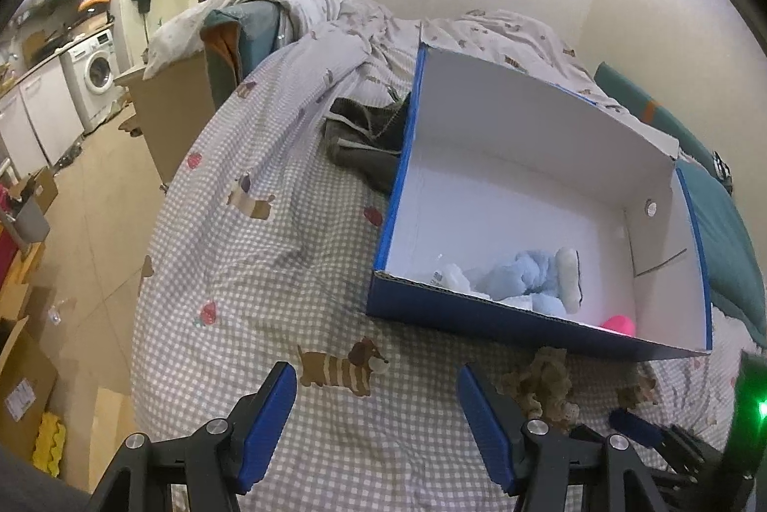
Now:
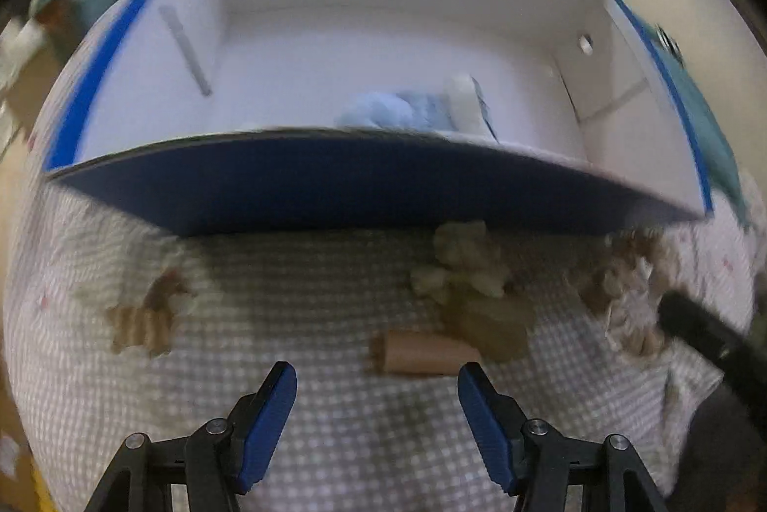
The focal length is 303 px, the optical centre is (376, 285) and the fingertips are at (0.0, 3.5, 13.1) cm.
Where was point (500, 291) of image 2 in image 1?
[564, 397]
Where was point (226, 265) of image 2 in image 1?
[412, 347]
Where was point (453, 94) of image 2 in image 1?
[563, 262]
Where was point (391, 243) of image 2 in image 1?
[509, 353]
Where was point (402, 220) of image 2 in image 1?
[522, 342]
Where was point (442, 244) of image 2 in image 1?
[539, 361]
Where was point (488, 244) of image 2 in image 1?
[565, 365]
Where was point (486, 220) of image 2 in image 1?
[567, 348]
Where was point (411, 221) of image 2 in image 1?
[525, 343]
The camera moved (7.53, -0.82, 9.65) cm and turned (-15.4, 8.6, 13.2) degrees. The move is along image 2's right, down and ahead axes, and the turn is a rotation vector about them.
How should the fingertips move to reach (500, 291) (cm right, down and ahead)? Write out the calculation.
Same point in image 1: (564, 397)
Lens distortion: too large to triangulate
Estimated depth ≈ 14.6 cm
Right of the camera ≈ 6.3 cm
Down from the camera ≈ 0.3 cm
Offset = (right, down, depth) − fingertips = (6.3, 0.3, 14.6) − (0.0, 3.5, 13.1) = (6.3, -3.2, 1.5) cm
If I closed now, would that point be between the fingertips? no
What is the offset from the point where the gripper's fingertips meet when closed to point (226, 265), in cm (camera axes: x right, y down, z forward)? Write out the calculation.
Same point in image 1: (412, 347)
Lens distortion: too large to triangulate
Estimated depth ≈ 14.7 cm
Right of the camera ≈ -8.0 cm
Down from the camera ≈ -1.1 cm
Offset = (right, down, depth) − fingertips = (-8.0, -1.1, 14.7) − (0.0, 3.5, 13.1) = (-8.0, -4.6, 1.6) cm
If I closed now, would that point be between the fingertips? no
